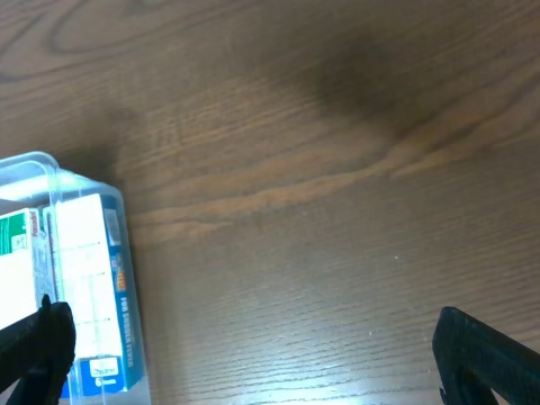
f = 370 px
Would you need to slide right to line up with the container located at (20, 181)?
nope
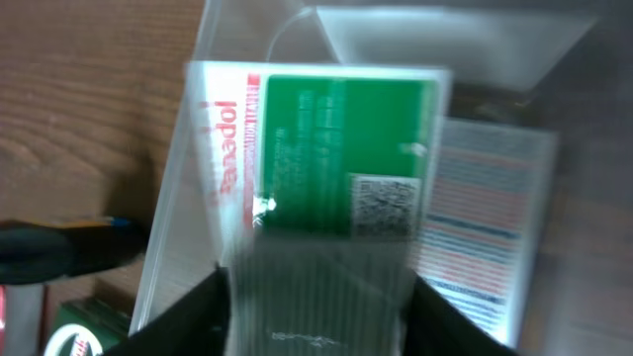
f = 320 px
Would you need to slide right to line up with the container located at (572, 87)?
yep
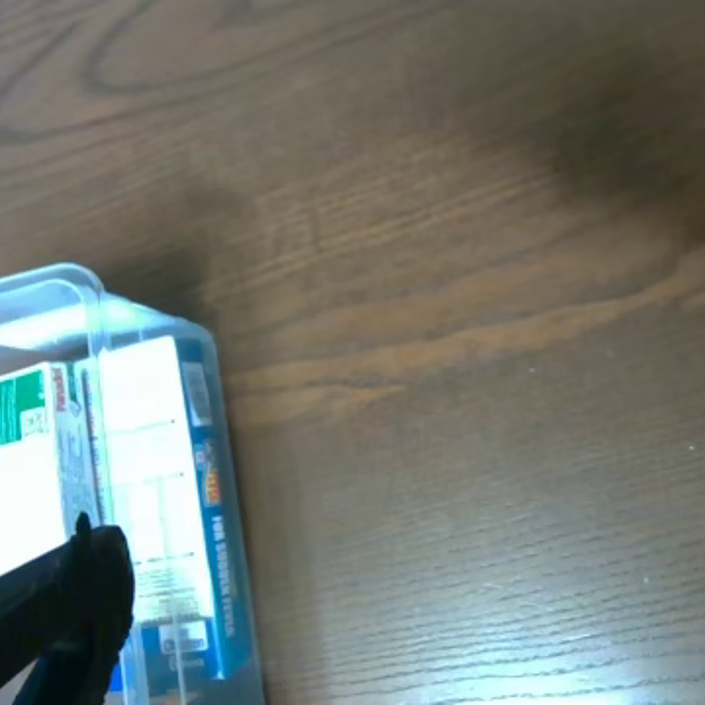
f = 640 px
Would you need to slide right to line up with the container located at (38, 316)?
nope
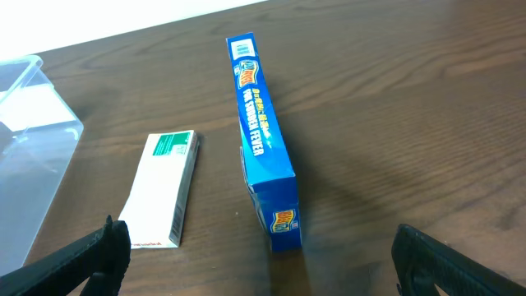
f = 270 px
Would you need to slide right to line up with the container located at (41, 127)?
nope
